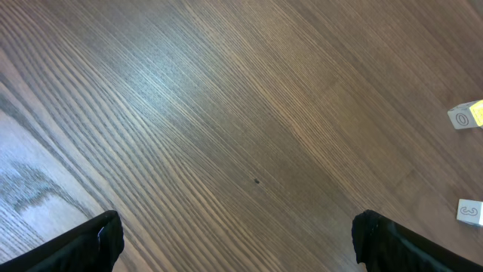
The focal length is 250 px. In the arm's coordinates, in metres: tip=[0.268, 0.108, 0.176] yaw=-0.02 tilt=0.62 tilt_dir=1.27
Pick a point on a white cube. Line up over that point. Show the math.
White cube: at (470, 207)
Spot straight below the gripper: (207, 187)
Error right in the image ≈ 0.357 m
Error up in the image ≈ -0.026 m
Image right, in the arm's axes = (cos(yaw), sin(yaw)) = (cos(-0.02), sin(-0.02)) = (1.000, -0.020)
Image up, in the arm's axes = (-sin(yaw), cos(yaw)) = (0.020, 1.000)
Move = error right × image right + error up × image up = 0.357 × (1.000, -0.020) + (-0.026) × (0.020, 1.000) = (0.356, -0.033) m
New position = tip + move = (0.268, 0.108) + (0.356, -0.033) = (0.624, 0.075) m
Length of the move = √(0.356² + (-0.033)²) = 0.358 m
Lined up before the move (within 0.02 m)? 0.358 ≥ 0.02, so no
